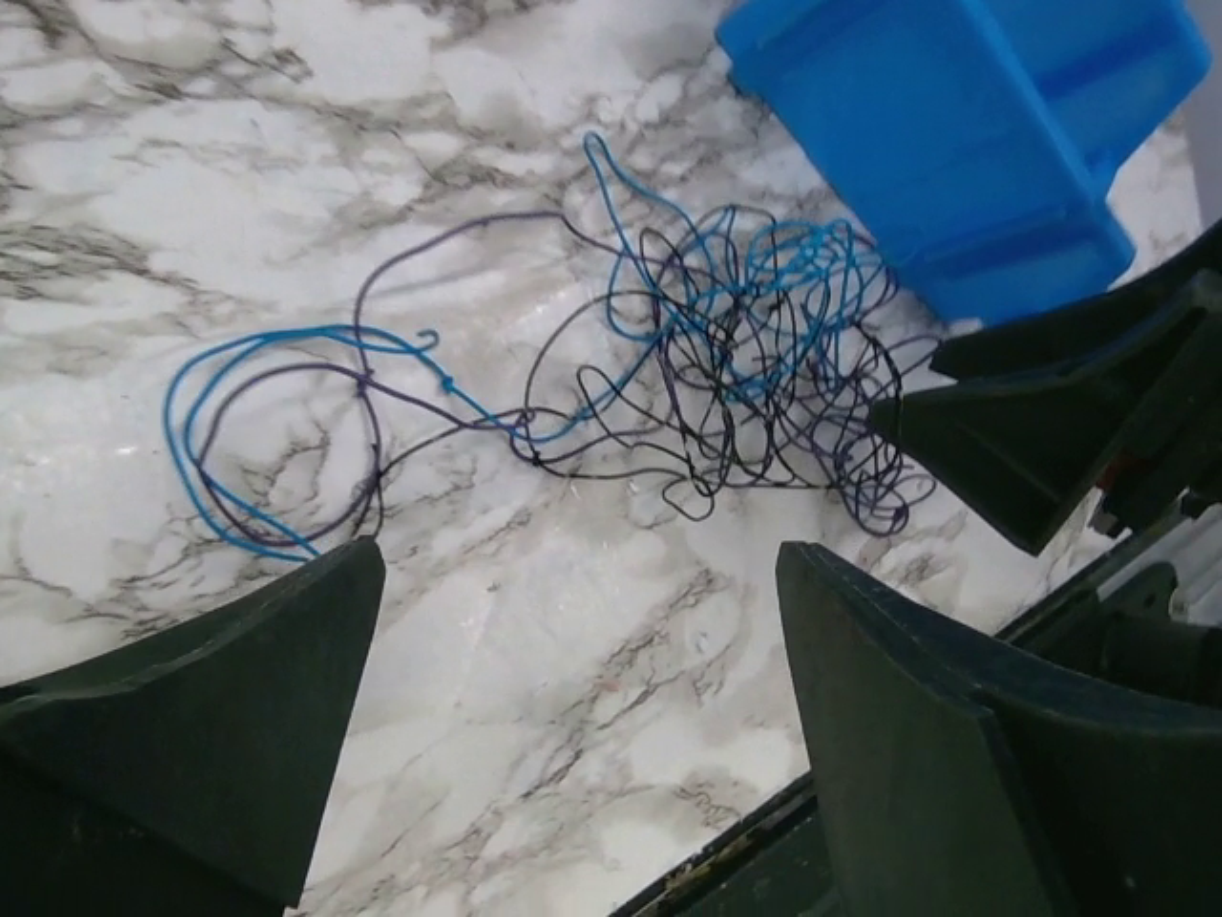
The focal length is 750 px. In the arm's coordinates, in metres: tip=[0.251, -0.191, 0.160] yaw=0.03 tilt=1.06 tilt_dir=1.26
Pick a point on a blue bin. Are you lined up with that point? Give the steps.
Blue bin: at (974, 125)
Going straight down, the gripper lands at: (400, 550)
Error right in the image ≈ 0.215 m
Error up in the image ≈ 0.179 m
Image right, in the arm's axes = (cos(yaw), sin(yaw)) = (cos(0.03), sin(0.03)) = (1.000, 0.030)
Image up, in the arm's axes = (-sin(yaw), cos(yaw)) = (-0.030, 1.000)
Move = error right × image right + error up × image up = 0.215 × (1.000, 0.030) + 0.179 × (-0.030, 1.000) = (0.210, 0.185) m
New position = tip + move = (0.251, -0.191) + (0.210, 0.185) = (0.461, -0.006) m
Length of the move = √(0.210² + 0.185²) = 0.280 m
Lined up (within 0.02 m)? 0.280 ≥ 0.02, so no
